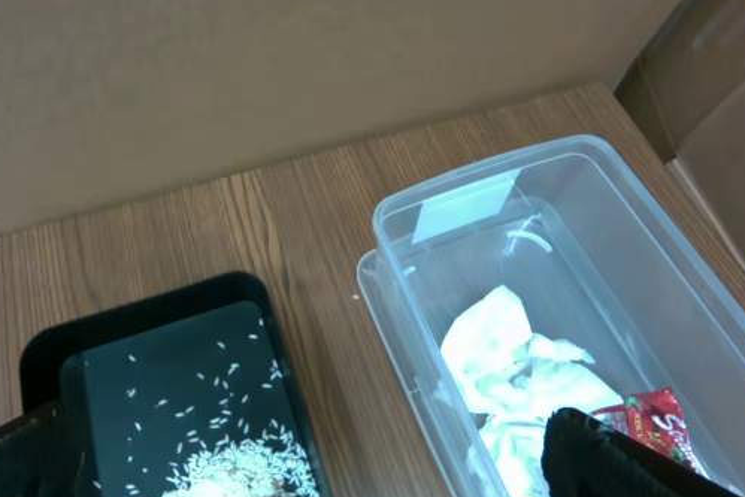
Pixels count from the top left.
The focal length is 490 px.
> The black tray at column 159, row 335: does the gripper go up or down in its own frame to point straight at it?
down
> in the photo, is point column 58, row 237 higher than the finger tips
yes
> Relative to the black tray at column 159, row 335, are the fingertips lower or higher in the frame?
lower
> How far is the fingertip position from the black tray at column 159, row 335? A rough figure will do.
33 cm
